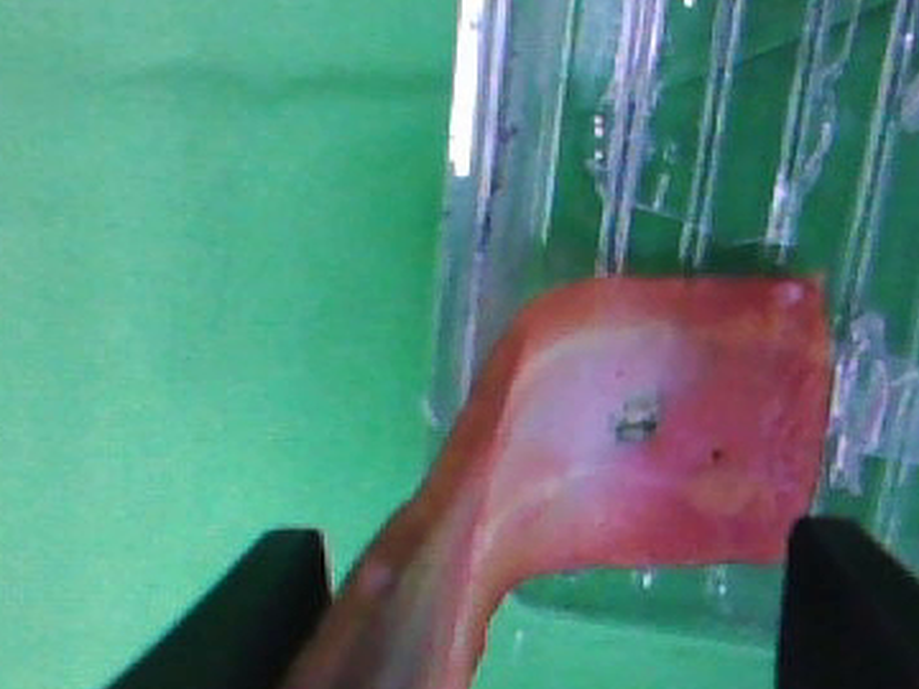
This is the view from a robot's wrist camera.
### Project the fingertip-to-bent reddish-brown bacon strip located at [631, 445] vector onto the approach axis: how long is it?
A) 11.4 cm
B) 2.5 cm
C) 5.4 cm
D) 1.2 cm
C)

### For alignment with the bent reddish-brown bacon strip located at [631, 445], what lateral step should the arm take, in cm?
right by 1.2 cm

